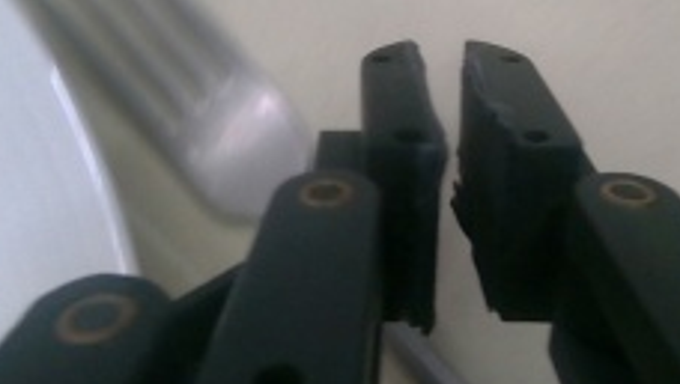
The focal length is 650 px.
Q: Report the point-to-point distance between the spot at column 422, row 162 and the spot at column 67, row 165. Use centimeters. Just the number.
A: 5.2
Q: Report the point-to-point distance between the spot at column 630, row 159 and the spot at column 114, row 183. Use centimeters. Just the number.
A: 10.3
Q: Report the point-to-point distance between the spot at column 544, row 46 and the spot at column 296, row 93. Use centimeters. Just the number.
A: 5.1
Q: As seen in the photo, which lies farther from the camera: the spot at column 544, row 46 or the spot at column 67, row 165?
A: spot at column 544, row 46
Q: Judging by depth only, is the spot at column 422, row 162 nearer to the viewer than the spot at column 630, row 159?
A: yes
Q: Let me know the depth of the spot at column 114, row 183. Use centimeters. Just the number.
A: 12.9
